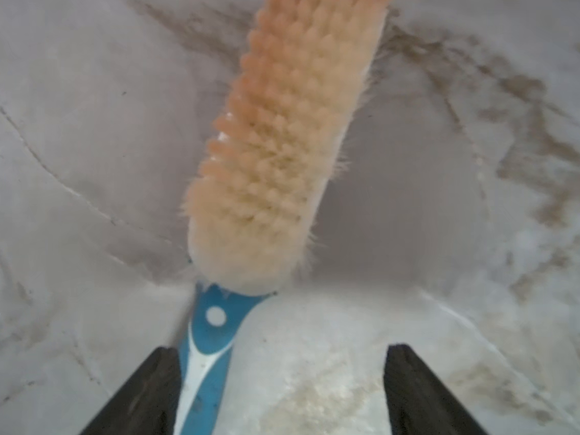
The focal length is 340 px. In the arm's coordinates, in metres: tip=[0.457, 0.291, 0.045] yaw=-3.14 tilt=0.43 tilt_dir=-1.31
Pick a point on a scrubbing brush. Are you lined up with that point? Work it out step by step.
Scrubbing brush: pixel (254, 193)
Going straight down, the gripper lands at: (293, 319)
Gap right in the image ≈ -0.007 m
Gap up in the image ≈ 0.045 m
Image right, in the arm's axes = (cos(yaw), sin(yaw)) = (cos(-3.14), sin(-3.14)) = (-1.000, -0.002)
Image up, in the arm's axes = (-sin(yaw), cos(yaw)) = (0.002, -1.000)
Move = gap right × image right + gap up × image up = -0.007 × (-1.000, -0.002) + 0.045 × (0.002, -1.000) = (0.007, -0.045) m
Goal = tip + move = (0.457, 0.291) + (0.007, -0.045) = (0.464, 0.246) m
Length of the move = √(0.007² + (-0.045)²) = 0.046 m
Lined up (within 0.02 m)? 0.046 ≥ 0.02, so no
